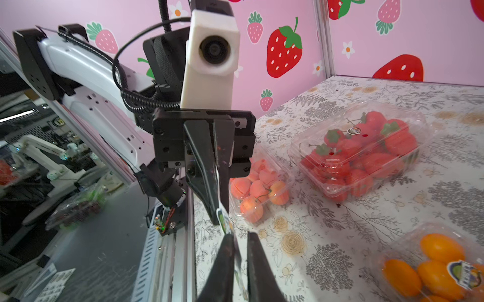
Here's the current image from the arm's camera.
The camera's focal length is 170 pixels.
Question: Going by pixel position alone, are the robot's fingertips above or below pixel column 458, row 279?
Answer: Above

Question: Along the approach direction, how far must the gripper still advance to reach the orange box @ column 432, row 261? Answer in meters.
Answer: 0.053 meters

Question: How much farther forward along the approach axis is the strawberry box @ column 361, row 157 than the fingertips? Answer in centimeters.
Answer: 19.6 centimeters

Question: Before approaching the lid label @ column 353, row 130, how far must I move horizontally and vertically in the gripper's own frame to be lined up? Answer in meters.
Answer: 0.205 meters right, 0.023 meters down

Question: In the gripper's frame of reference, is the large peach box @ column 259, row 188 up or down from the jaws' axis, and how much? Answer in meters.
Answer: 0.133 meters down

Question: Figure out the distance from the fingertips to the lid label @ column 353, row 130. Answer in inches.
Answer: 12.0 inches

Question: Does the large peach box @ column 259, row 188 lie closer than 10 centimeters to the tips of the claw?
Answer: No

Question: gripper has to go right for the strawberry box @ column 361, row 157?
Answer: Yes

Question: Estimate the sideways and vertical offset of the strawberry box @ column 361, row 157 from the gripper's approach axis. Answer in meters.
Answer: 0.211 meters right, 0.057 meters down

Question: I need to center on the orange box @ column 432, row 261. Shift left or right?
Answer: Right

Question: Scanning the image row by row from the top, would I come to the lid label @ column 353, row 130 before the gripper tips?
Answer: Yes

